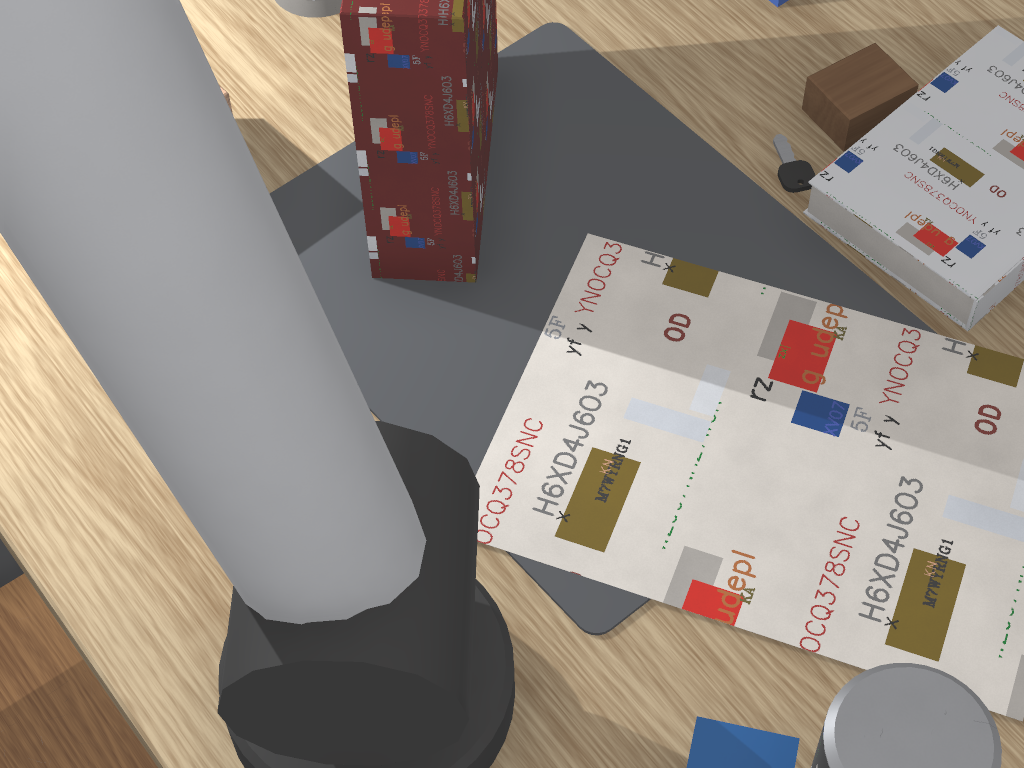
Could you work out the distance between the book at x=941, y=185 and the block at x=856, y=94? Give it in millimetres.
79

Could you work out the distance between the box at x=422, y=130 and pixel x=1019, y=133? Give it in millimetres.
360

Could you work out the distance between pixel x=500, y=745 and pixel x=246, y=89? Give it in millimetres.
461

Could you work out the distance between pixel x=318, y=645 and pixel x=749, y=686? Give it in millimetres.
254

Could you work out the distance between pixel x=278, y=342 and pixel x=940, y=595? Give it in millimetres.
439

